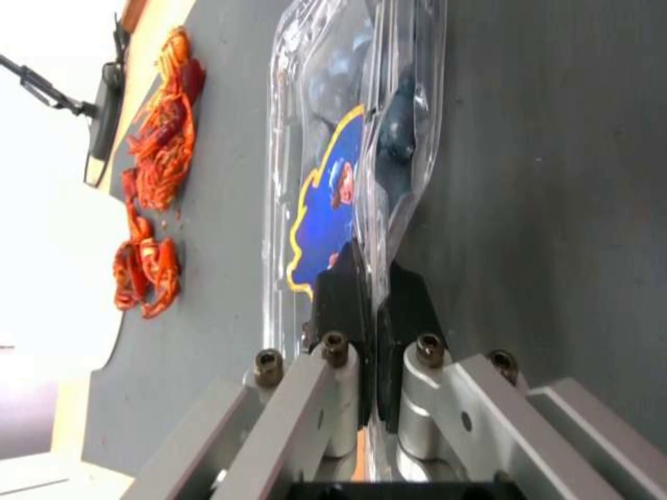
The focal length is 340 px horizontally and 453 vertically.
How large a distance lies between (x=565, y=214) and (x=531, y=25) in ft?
0.188

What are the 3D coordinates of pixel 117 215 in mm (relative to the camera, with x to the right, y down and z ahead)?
(-287, -35, 440)

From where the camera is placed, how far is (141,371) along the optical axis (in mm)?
389

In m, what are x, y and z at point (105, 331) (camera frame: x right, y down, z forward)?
(-0.296, 0.078, 0.430)

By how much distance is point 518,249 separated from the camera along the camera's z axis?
0.120 meters

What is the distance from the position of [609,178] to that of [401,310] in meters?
0.072

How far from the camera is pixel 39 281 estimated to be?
1.186ft

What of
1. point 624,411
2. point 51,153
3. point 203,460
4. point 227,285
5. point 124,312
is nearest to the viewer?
point 203,460

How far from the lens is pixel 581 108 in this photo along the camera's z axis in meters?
0.112

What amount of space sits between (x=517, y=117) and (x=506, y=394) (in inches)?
3.44

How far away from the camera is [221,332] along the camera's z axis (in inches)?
10.48

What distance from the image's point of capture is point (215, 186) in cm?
30.5

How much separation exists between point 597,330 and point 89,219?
0.490 meters

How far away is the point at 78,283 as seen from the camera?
1.278ft

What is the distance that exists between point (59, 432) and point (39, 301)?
0.461 meters

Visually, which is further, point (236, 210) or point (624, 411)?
point (236, 210)

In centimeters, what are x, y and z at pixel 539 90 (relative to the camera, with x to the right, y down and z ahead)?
(7.4, -4.4, 12.2)

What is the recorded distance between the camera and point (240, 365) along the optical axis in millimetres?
240

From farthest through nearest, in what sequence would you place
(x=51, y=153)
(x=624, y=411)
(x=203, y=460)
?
(x=51, y=153) > (x=624, y=411) > (x=203, y=460)

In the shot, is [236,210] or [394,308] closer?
[394,308]

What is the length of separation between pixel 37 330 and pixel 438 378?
457mm

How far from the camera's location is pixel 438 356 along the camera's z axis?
8.9 cm
